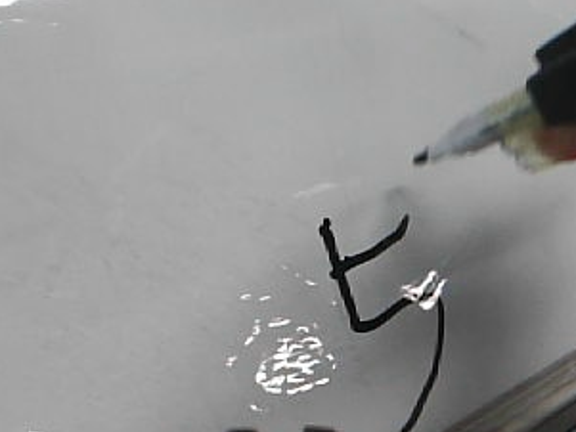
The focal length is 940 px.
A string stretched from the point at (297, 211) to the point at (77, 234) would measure 9 cm.
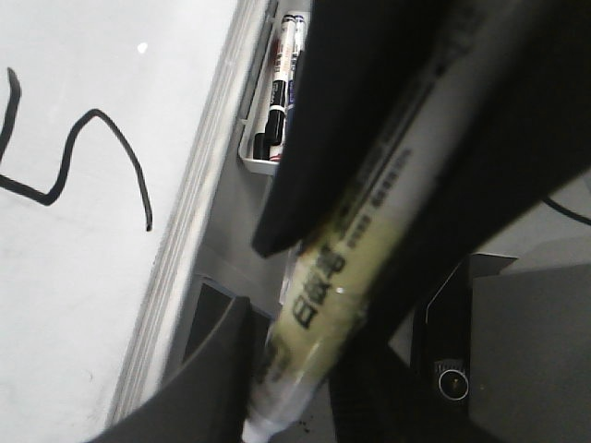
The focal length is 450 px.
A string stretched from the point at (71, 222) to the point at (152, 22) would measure 12 cm.
